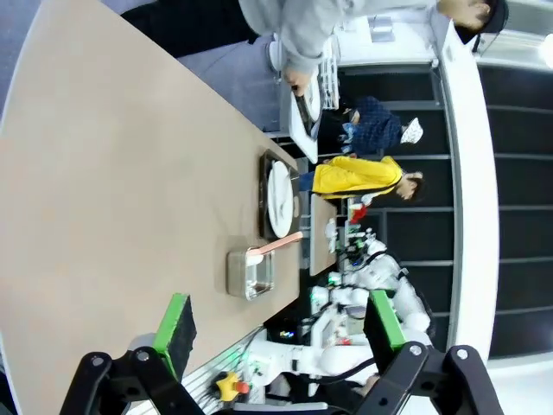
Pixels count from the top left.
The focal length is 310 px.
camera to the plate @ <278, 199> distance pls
The depth is 1039 millimetres.
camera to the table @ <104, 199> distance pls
The depth is 380 millimetres.
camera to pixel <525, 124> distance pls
The depth is 3751 millimetres.
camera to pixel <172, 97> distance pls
The depth is 520 millimetres.
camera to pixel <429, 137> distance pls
The depth is 4679 millimetres.
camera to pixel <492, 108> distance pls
The depth is 4015 millimetres.
